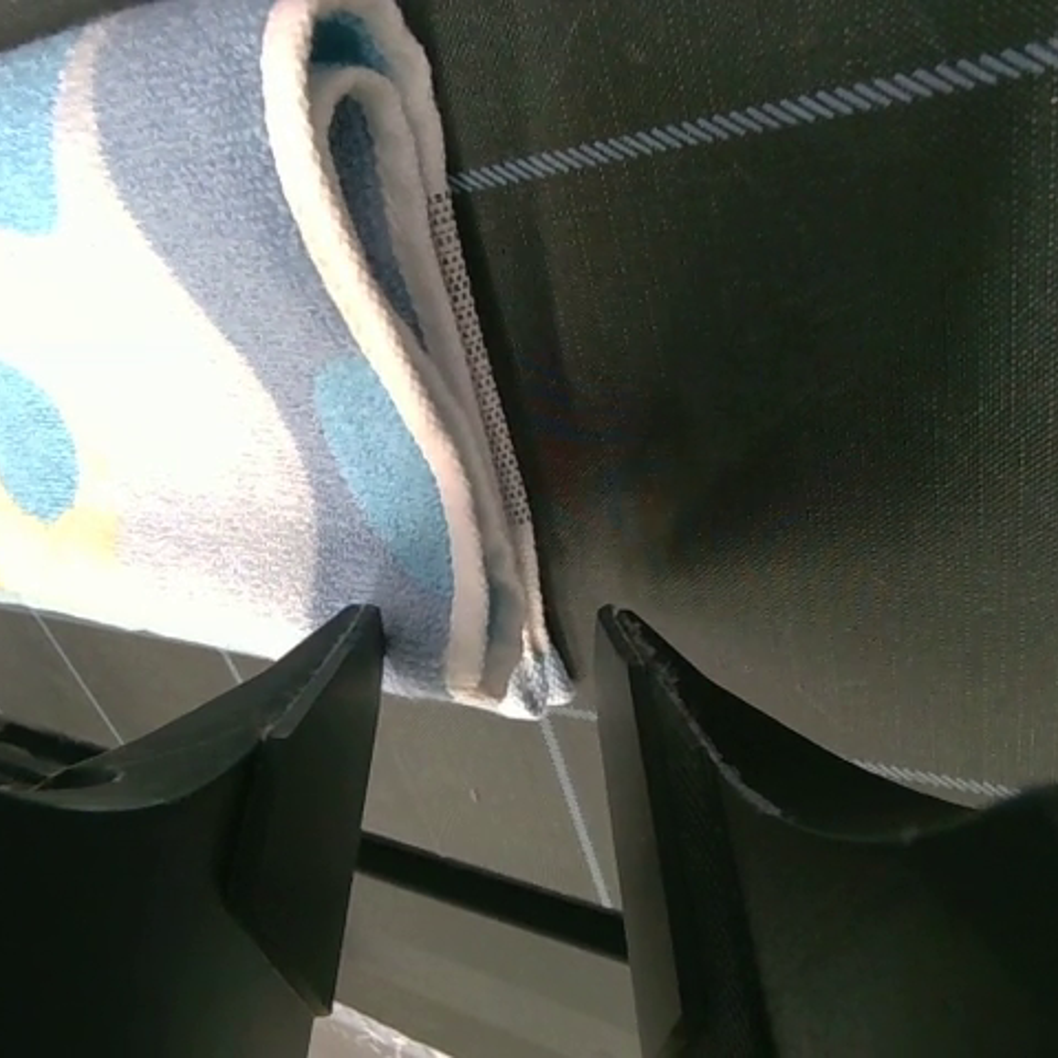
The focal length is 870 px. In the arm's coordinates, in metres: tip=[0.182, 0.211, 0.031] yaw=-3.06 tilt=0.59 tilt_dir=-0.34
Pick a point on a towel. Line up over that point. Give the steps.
Towel: pixel (137, 342)
Going straight down, the gripper lands at: (488, 628)
Error right in the picture ≈ -0.073 m
Error up in the picture ≈ 0.036 m
Picture right, in the arm's axes = (cos(yaw), sin(yaw)) = (cos(-3.06), sin(-3.06)) = (-0.997, -0.082)
Picture up, in the arm's axes = (-sin(yaw), cos(yaw)) = (0.082, -0.997)
Move = error right × picture right + error up × picture up = -0.073 × (-0.997, -0.082) + 0.036 × (0.082, -0.997) = (0.076, -0.030) m
New position = tip + move = (0.182, 0.211) + (0.076, -0.030) = (0.258, 0.181) m
Length of the move = √(0.076² + (-0.030)²) = 0.082 m
Lined up to begin with (within 0.02 m)? 0.082 ≥ 0.02, so no
